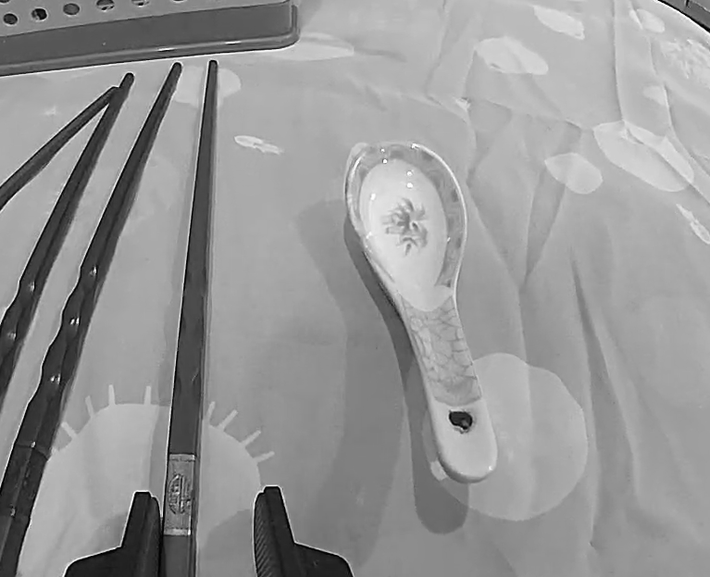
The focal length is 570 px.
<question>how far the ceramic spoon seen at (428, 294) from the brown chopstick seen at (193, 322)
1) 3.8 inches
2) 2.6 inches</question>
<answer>2) 2.6 inches</answer>
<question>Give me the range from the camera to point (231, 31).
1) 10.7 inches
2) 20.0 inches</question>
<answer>1) 10.7 inches</answer>
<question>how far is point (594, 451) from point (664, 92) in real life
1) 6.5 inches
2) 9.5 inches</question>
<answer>2) 9.5 inches</answer>
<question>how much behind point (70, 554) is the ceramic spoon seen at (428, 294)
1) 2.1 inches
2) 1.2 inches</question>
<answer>1) 2.1 inches</answer>
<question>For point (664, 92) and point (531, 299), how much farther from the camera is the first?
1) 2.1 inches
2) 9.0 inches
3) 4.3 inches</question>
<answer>3) 4.3 inches</answer>
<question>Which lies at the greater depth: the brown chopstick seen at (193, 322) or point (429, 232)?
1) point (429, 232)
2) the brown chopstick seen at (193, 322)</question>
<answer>1) point (429, 232)</answer>
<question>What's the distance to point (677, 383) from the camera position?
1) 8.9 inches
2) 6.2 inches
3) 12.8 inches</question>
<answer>2) 6.2 inches</answer>
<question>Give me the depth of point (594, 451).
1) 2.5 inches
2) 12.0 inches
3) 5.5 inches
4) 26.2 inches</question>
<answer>3) 5.5 inches</answer>
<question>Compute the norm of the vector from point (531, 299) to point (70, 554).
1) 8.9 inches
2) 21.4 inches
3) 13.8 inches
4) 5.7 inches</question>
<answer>4) 5.7 inches</answer>
